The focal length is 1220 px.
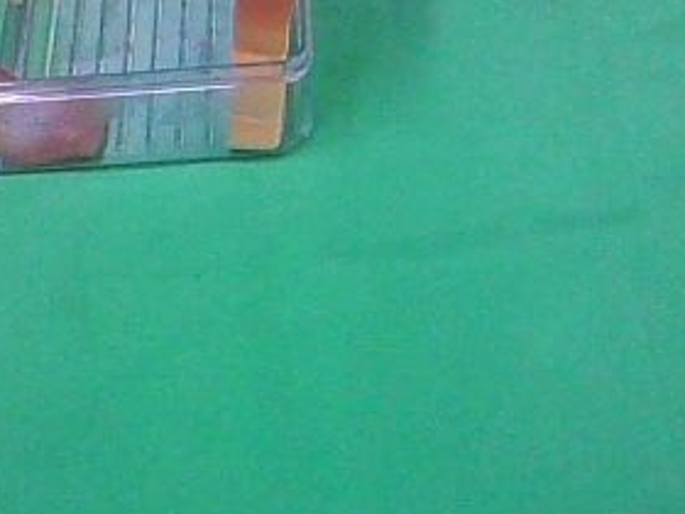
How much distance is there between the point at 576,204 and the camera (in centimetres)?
41.4

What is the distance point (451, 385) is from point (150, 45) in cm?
18.5

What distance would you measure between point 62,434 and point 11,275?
0.218 ft

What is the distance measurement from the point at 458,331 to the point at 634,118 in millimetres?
106

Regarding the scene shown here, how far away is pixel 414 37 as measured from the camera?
463 mm

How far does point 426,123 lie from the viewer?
17.21 inches

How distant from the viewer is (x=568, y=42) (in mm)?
458

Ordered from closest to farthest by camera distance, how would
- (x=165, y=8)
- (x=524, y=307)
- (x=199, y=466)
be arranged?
(x=199, y=466), (x=524, y=307), (x=165, y=8)

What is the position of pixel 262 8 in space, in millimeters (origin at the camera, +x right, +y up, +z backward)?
(-25, 77, -383)

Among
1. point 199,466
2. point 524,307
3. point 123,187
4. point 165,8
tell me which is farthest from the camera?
point 165,8

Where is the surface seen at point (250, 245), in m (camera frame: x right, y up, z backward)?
(-0.030, 0.004, -0.407)

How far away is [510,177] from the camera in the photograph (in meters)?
0.422

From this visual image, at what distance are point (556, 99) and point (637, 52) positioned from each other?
0.118ft

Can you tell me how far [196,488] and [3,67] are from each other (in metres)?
0.197

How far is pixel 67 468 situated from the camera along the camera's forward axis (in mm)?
359

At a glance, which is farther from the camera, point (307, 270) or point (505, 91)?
point (505, 91)

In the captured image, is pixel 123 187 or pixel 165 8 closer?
pixel 123 187

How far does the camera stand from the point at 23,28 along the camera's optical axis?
1.557ft

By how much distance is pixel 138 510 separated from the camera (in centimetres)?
35.1

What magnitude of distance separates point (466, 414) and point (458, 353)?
0.070ft

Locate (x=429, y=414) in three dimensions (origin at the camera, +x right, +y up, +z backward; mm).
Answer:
(25, -47, -368)

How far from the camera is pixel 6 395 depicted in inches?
14.77

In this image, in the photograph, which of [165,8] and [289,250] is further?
[165,8]
